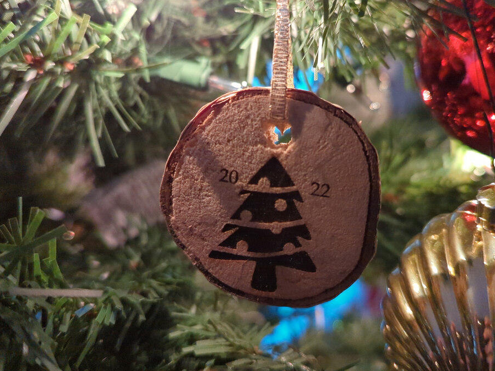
**Question:** What's the distance from my viewpoint to the round wood ornament at 273,197?
**Answer:** 18.3 cm.

**Question:** What's the distance from my viewpoint to the point at 330,206?
**Answer:** 18.2 cm.

**Question:** What's the distance from my viewpoint to the point at 199,74?
**Answer:** 26.5 cm.

**Question:** What's the distance from my viewpoint to the point at 180,180?
**Answer:** 18.9 cm.

**Question:** What's the distance from my viewpoint to the point at 487,222?
**Answer:** 17.7 cm.

**Question:** From the point at 180,180, how far is the round wood ornament at 273,197?
**Answer:** 3.1 cm.

